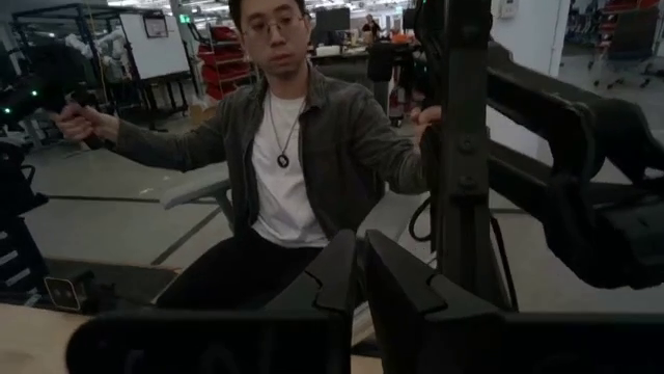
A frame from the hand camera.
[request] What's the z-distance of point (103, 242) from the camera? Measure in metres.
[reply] around 2.174 m
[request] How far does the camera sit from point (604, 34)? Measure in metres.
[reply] around 4.512 m
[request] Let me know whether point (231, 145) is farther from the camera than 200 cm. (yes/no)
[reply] no
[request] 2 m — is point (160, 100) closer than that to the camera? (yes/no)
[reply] no
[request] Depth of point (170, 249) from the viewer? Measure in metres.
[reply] around 2.015 m
